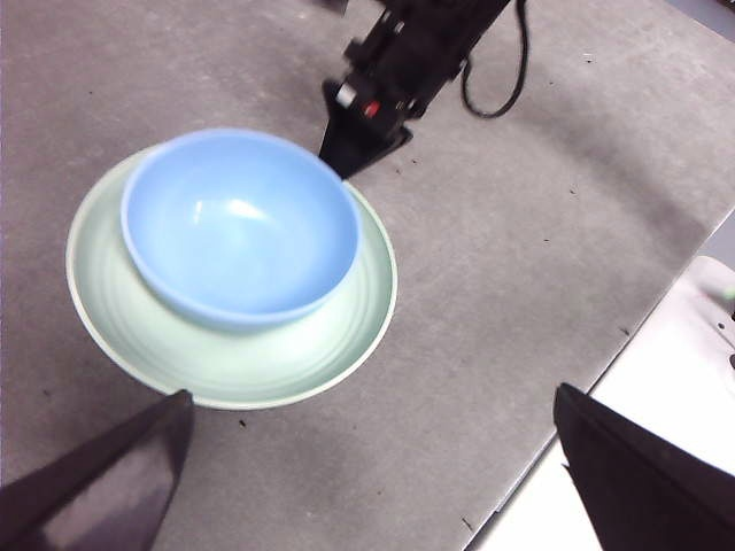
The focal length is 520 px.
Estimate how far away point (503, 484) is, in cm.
35.3
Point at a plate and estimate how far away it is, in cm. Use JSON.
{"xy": [288, 357], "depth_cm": 30.1}
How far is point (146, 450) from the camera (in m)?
0.101
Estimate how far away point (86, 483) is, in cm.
8.4
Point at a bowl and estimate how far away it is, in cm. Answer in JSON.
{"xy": [236, 224], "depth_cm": 32.4}
